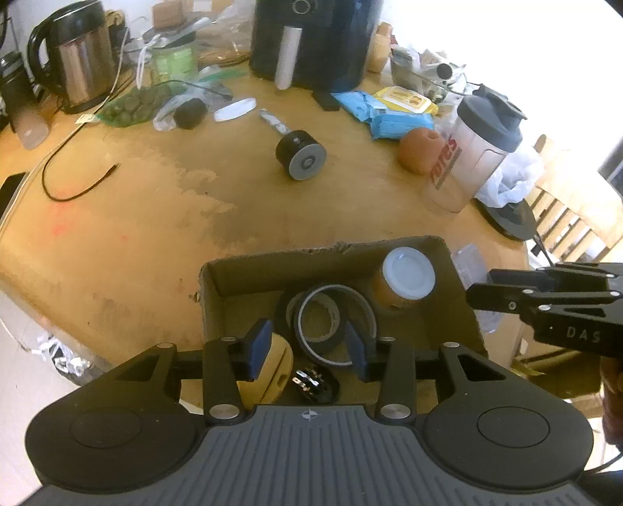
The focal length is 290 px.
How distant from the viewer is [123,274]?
0.282 meters

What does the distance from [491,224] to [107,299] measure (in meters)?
0.563

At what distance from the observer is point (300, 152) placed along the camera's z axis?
346 millimetres

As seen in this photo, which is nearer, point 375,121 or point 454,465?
point 454,465

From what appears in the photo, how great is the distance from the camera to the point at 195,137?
41.3cm

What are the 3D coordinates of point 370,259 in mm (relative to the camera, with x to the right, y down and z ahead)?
(59, 0, 280)

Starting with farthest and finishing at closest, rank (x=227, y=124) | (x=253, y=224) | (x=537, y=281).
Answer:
1. (x=227, y=124)
2. (x=253, y=224)
3. (x=537, y=281)

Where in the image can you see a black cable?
[65,200]

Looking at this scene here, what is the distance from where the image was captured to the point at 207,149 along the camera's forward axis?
400mm

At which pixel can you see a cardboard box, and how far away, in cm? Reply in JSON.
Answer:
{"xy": [249, 268], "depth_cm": 24.5}

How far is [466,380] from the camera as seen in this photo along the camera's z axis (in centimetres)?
6.7

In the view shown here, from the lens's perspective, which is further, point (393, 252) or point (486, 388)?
point (393, 252)

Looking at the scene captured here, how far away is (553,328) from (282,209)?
31.6cm

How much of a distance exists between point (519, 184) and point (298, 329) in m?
0.403

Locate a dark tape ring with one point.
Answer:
[327,322]

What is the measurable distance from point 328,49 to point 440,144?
11.32 inches

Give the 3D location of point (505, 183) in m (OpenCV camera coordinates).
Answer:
(0.328, -0.128, 0.390)

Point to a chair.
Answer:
[568, 222]

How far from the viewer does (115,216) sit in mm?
318

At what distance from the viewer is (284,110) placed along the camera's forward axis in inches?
18.94

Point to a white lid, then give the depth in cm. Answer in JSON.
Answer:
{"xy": [407, 271], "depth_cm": 26.1}

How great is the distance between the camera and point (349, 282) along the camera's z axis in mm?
305
